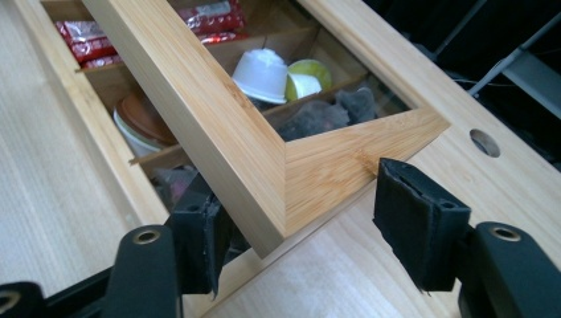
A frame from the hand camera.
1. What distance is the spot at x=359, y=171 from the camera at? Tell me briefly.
Looks like 12.1 centimeters.
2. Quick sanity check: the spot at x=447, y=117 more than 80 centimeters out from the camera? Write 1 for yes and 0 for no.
0
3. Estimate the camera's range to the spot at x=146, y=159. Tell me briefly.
Maybe 14.5 centimeters.
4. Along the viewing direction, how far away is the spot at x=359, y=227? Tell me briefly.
Estimated at 25.4 centimeters.
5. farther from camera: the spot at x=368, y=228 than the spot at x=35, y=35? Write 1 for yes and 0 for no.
1
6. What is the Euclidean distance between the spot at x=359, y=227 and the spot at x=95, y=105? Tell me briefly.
Around 21.6 centimeters, point to point.
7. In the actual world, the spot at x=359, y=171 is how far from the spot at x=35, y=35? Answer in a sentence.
My estimate is 20.0 centimeters.
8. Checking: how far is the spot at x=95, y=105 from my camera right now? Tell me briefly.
15.3 centimeters from the camera.
